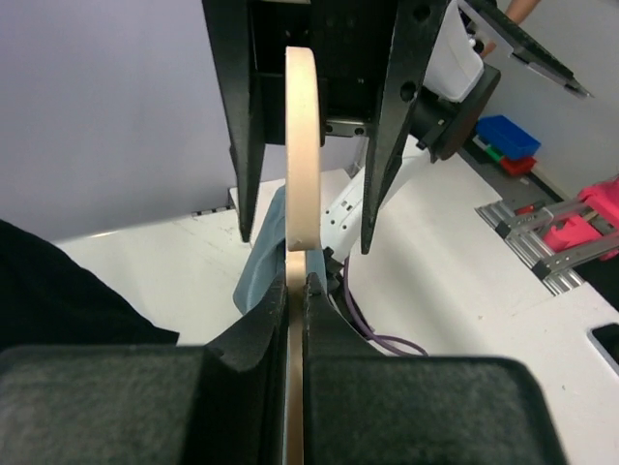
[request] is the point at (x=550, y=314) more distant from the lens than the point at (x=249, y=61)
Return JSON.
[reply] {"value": true}
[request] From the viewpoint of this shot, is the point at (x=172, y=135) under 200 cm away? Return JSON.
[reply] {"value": true}
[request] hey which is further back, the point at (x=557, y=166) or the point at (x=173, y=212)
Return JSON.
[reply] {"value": "point at (x=557, y=166)"}
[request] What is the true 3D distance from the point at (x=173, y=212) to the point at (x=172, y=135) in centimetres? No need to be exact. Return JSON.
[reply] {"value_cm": 18}
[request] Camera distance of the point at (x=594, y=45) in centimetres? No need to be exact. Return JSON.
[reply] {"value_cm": 188}
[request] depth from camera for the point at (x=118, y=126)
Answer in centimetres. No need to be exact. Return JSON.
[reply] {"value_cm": 59}
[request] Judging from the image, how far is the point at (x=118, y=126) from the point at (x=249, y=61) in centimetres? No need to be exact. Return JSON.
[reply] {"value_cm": 51}
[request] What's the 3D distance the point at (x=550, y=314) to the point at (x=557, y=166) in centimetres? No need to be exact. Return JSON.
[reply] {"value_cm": 193}
